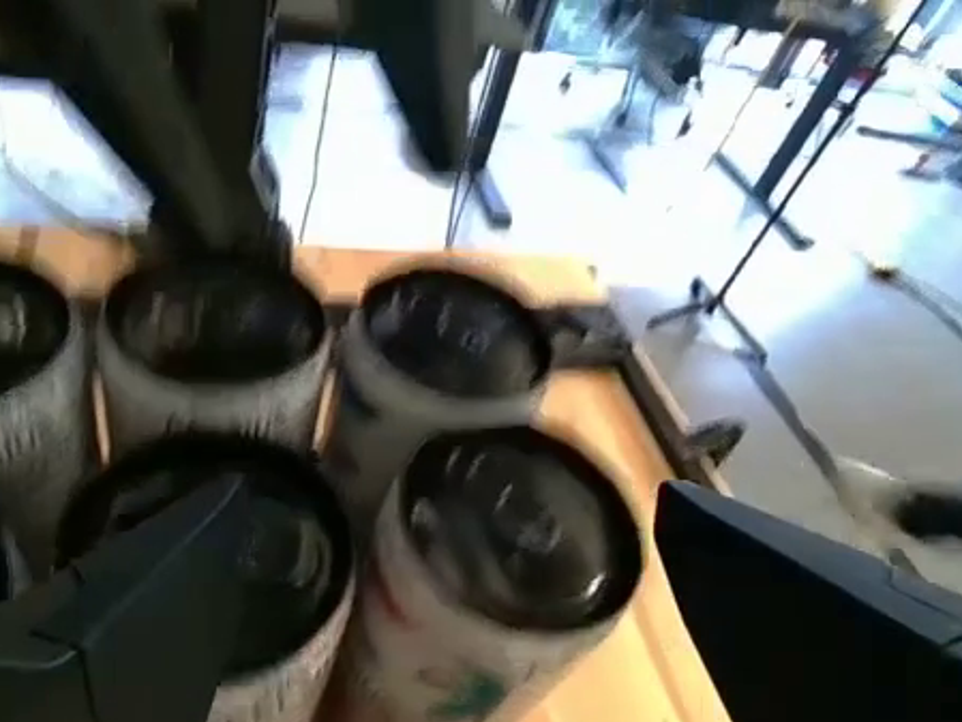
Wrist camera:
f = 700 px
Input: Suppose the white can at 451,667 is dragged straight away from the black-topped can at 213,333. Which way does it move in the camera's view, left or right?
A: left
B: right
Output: B
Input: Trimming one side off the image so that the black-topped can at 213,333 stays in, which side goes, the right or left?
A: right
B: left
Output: A
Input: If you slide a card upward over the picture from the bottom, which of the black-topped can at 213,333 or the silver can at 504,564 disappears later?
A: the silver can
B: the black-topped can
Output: B
